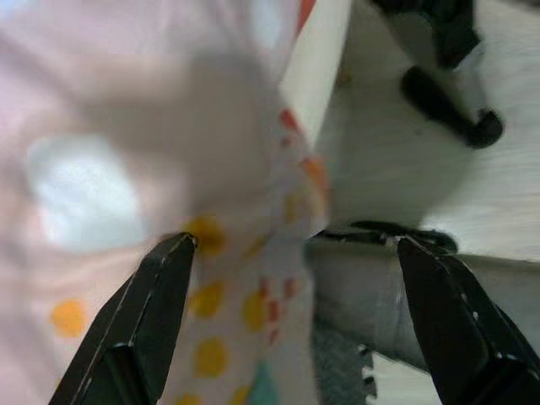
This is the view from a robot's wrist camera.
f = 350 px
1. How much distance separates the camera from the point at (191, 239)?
about 11.0 cm
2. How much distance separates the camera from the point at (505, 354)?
about 6.6 cm
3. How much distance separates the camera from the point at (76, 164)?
about 10.0 cm
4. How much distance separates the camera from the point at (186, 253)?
about 10.6 cm
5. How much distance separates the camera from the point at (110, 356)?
about 6.6 cm
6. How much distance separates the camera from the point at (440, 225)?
about 67.7 cm
